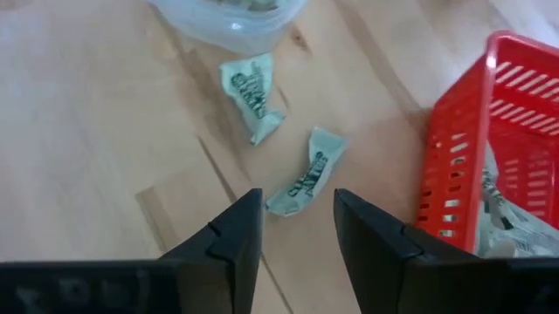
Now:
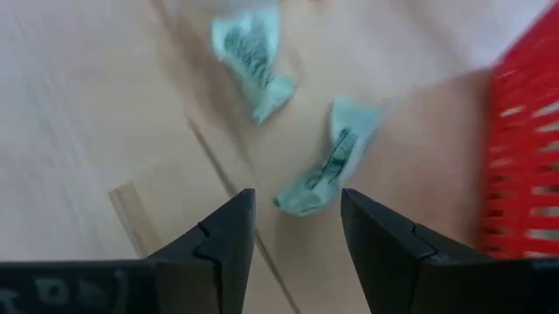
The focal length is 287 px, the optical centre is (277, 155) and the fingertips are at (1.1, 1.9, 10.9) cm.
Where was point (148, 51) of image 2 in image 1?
[167, 85]
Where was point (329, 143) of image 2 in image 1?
[307, 163]
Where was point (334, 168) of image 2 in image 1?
[310, 182]
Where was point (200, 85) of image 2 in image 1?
[209, 113]
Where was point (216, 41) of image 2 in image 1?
[224, 81]
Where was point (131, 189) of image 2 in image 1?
[152, 192]
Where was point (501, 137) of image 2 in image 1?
[433, 161]
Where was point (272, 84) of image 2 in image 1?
[266, 117]
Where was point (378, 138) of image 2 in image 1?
[343, 160]
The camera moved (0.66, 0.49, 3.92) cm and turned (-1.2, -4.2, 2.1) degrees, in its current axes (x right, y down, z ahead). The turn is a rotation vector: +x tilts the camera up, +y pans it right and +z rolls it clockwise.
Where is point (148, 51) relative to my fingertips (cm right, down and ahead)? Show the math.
Same point in image 1: (167, 85)
Lens distortion: small
With the camera's turn undone = (167, 85) rotated by (1.2, 4.2, -2.1) degrees = (187, 84)
Disparity in x = 187 − 148 = 39 px
Pixels from centre = 187 − 277 = -90 px
Depth = (focal length × move right − pixels from centre × move ahead) / disparity = (287 × 0.66 − (-90) × 3.92) / 39 = (189.42 − (-352.8)) / 39 = 542.22 / 39 = 13.9 cm
Right of the camera ≈ -6.4 cm
Down from the camera ≈ -5.1 cm
Offset = (right, down, depth) − fingertips = (-6.4, -5.1, 13.9) − (1.1, 1.9, 10.9) = (-7.5, -7.0, 3.0) cm
Between the fingers? no
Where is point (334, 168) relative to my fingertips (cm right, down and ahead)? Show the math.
Same point in image 1: (310, 182)
Lens distortion: small
With the camera's turn undone = (310, 182) rotated by (1.2, 4.2, -2.1) degrees = (332, 175)
Disparity in y = 175 − 168 = 7 px, too small to triangulate
Depth ≈ 11.4 cm
Right of the camera = (x − centre x) × depth / focal length = (334 − 277) × 11.4 / 287 = 2.3 cm
Down from the camera = (y − centre y) × depth / focal length = (168 − 155) × 11.4 / 287 = 0.5 cm
Offset = (right, down, depth) − fingertips = (2.3, 0.5, 11.4) − (1.1, 1.9, 10.9) = (1.2, -1.4, 0.5) cm
Between the fingers? maybe
